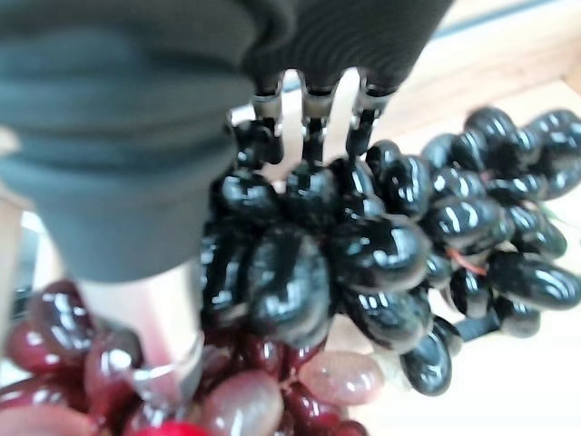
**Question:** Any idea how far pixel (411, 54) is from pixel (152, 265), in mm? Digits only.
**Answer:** 80

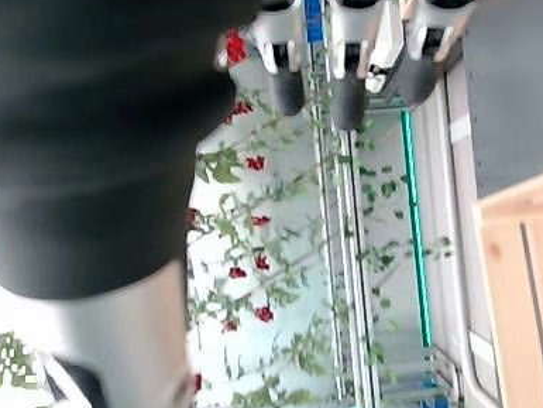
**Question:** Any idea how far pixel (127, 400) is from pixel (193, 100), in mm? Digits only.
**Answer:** 66

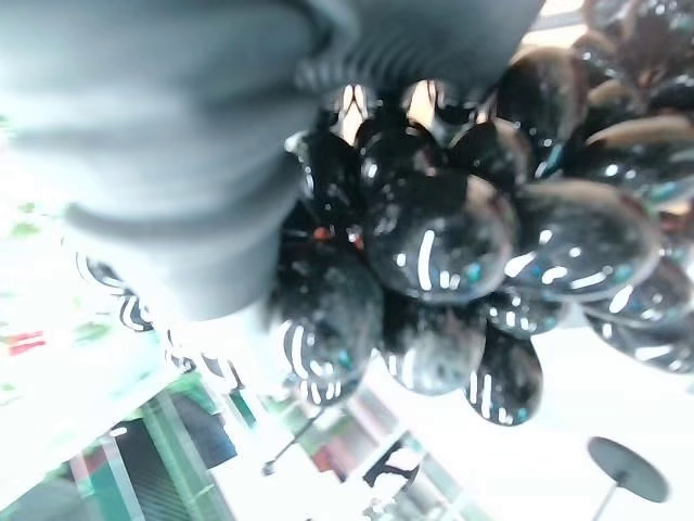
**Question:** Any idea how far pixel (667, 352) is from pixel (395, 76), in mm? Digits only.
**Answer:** 81

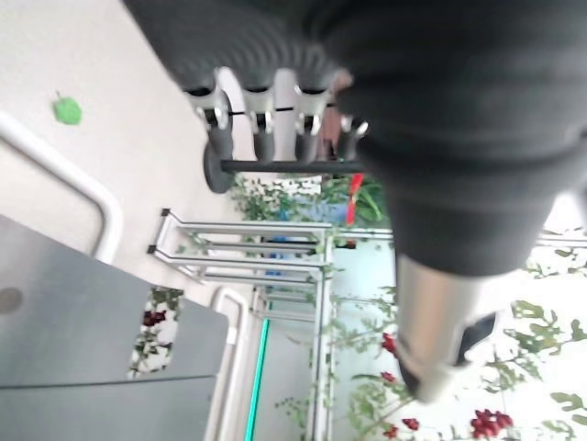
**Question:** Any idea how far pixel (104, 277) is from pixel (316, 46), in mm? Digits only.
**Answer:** 392

